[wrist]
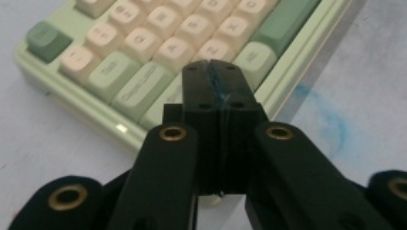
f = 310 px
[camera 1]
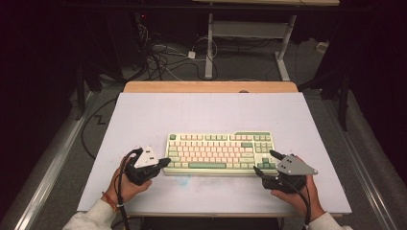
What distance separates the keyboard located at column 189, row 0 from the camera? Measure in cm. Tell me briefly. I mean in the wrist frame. Approximately 17 cm.
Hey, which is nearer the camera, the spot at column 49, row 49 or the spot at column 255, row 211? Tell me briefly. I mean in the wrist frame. The spot at column 255, row 211 is closer to the camera.
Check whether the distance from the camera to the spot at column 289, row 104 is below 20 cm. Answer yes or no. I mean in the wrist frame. Yes.
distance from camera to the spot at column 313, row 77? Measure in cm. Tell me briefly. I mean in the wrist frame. Roughly 18 cm.
